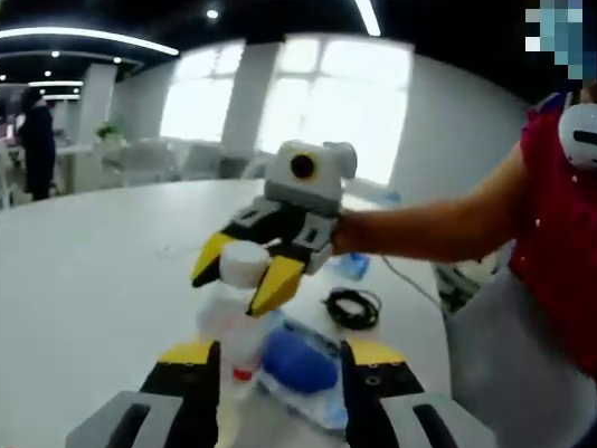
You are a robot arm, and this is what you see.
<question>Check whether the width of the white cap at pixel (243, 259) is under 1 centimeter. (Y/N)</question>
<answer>N.</answer>
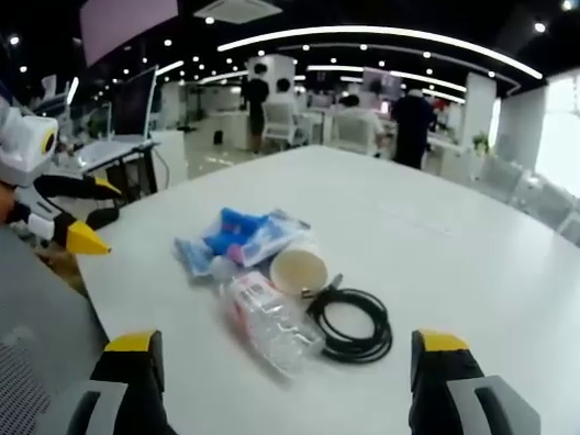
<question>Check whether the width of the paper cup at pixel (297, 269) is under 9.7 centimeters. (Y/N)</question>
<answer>Y.</answer>
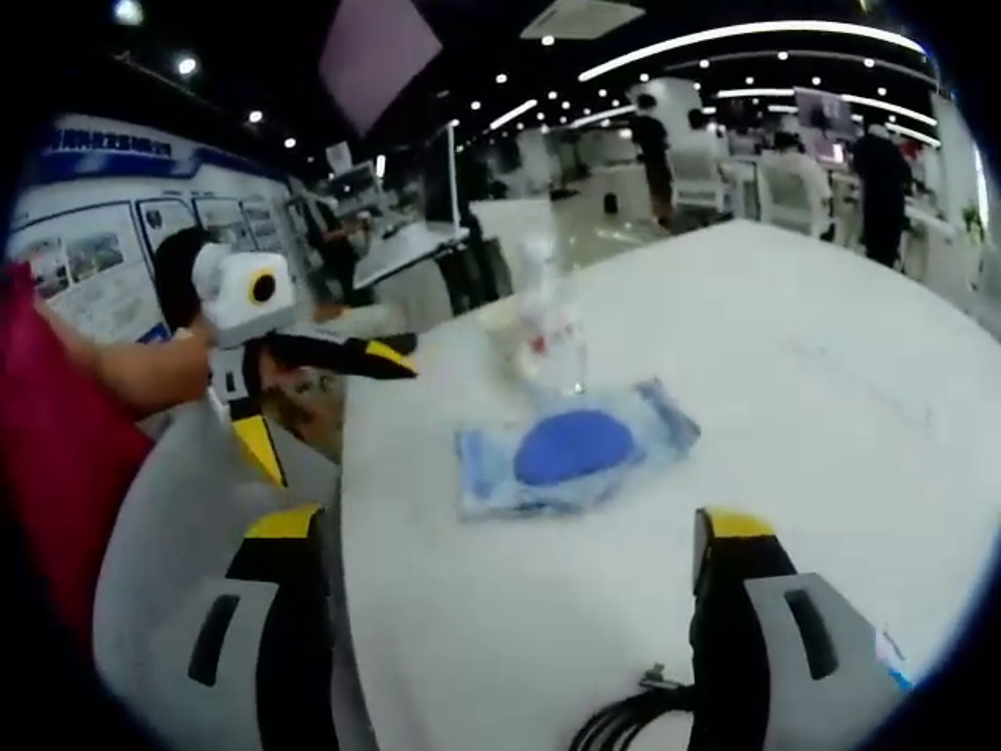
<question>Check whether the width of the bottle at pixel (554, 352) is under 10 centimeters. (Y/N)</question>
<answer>Y.</answer>
